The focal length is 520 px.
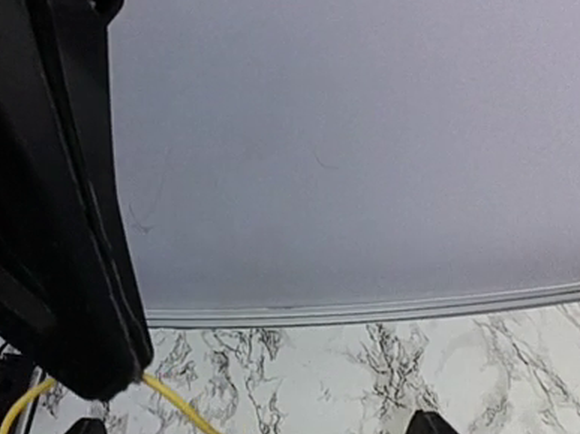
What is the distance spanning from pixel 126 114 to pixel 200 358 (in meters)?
0.25

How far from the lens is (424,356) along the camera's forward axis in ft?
1.68

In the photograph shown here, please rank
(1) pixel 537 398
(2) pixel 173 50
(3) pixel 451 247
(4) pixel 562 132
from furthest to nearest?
(3) pixel 451 247
(4) pixel 562 132
(1) pixel 537 398
(2) pixel 173 50

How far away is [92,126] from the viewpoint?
0.304 ft

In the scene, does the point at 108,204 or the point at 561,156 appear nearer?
the point at 108,204

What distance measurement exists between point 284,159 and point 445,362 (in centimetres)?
26.7

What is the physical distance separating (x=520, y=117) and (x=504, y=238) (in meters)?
0.16

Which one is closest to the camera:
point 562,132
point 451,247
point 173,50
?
point 173,50

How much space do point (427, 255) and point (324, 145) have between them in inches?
7.80

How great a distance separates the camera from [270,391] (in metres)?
0.48

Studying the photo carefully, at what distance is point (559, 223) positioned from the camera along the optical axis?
59.0cm

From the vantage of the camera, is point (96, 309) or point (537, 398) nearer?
point (96, 309)

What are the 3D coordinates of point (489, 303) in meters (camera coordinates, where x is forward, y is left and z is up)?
(0.600, -0.245, -0.107)

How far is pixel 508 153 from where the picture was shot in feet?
1.71

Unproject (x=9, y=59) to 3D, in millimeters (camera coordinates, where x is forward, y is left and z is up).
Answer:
(76, 48, 27)

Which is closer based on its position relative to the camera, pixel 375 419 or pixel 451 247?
pixel 375 419

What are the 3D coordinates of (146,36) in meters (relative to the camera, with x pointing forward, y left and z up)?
(0.420, 0.125, 0.157)

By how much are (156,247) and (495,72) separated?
1.316ft

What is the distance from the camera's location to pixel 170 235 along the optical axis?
55.1 cm

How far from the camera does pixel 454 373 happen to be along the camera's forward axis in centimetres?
49.5

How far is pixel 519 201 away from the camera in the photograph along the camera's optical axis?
1.845ft

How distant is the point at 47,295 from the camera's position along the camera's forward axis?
84 millimetres

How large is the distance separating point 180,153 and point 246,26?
0.467 feet
